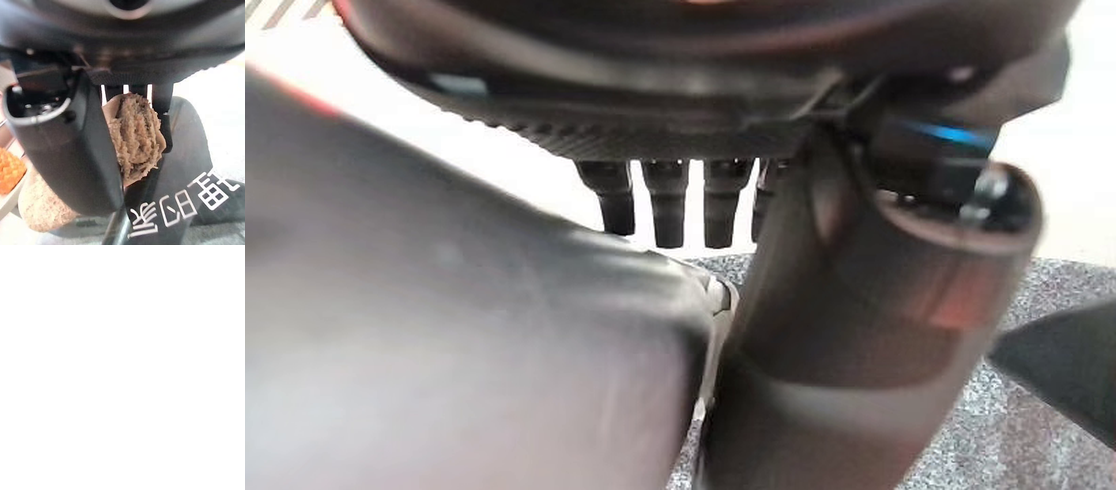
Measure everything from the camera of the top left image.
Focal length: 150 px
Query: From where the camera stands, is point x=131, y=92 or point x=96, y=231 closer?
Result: Point x=131, y=92.
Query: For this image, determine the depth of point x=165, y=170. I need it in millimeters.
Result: 136 millimetres.
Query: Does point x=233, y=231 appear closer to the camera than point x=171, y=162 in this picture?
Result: Yes.
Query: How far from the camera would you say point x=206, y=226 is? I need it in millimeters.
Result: 104 millimetres.
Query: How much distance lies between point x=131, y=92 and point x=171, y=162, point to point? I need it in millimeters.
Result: 76 millimetres.
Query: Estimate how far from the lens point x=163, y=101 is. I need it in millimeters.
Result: 123 millimetres.
